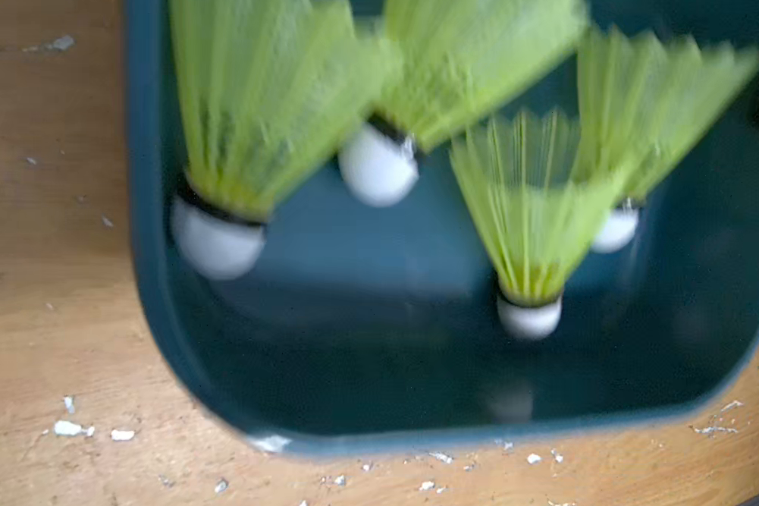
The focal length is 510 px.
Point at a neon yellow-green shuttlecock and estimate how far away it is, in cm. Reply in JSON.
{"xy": [541, 199], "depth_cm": 18.2}
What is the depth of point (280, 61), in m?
0.137
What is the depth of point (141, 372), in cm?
17.3
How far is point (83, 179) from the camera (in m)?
0.152
